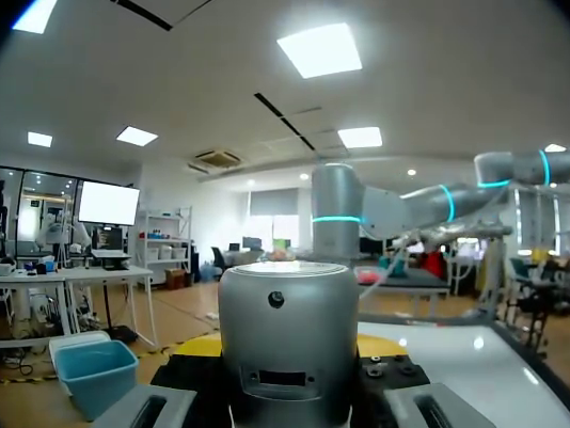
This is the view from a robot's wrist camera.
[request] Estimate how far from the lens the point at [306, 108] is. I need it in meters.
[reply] Around 2.571 m.
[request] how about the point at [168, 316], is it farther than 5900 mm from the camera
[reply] No.
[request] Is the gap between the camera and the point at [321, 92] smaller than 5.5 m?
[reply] Yes.
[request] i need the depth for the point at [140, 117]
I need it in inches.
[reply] Its depth is about 97.0 in.
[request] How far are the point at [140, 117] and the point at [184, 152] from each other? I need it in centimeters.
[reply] 136.7 cm
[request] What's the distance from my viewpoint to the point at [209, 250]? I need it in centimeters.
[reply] Estimated at 530.2 cm.
